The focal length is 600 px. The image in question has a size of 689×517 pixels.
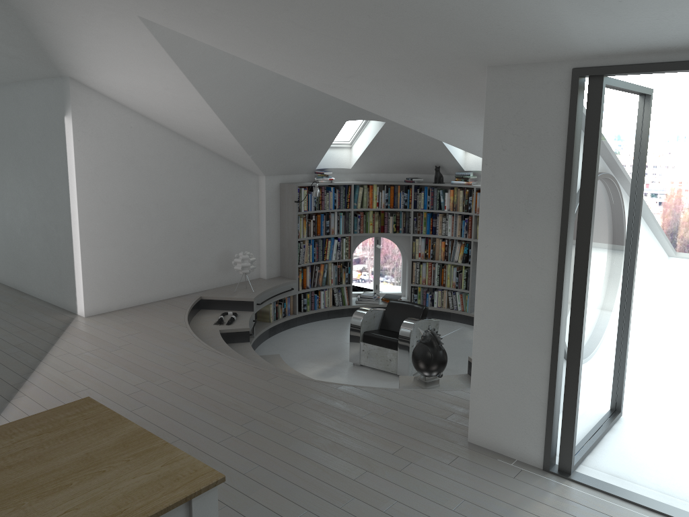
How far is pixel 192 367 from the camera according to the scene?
5257mm

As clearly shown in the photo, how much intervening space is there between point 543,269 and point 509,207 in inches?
16.7

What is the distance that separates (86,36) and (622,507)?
5163 mm

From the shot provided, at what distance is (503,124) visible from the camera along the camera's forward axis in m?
3.59

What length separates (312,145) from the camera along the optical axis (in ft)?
26.3

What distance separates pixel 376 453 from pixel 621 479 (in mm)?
1489

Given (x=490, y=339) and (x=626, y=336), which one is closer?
(x=490, y=339)

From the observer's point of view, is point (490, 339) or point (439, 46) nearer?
point (439, 46)

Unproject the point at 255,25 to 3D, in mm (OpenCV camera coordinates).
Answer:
(-590, -1419, 3945)

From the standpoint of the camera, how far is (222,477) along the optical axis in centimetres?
216

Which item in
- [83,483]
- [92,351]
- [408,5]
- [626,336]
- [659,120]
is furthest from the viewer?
[659,120]

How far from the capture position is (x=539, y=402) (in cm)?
366

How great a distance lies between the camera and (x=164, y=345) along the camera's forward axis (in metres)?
5.82

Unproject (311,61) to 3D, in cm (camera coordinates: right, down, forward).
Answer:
(-23, -127, 425)

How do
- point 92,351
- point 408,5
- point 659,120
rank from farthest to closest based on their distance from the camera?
point 659,120
point 92,351
point 408,5

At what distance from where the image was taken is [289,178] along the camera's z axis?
8.66m

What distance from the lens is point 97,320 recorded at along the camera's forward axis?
659cm

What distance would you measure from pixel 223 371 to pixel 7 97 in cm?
470

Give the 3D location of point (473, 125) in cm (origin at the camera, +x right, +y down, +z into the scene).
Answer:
(99, -88, 457)

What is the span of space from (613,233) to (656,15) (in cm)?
2099

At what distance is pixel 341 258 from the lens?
8980mm

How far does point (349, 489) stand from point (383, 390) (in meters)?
1.43
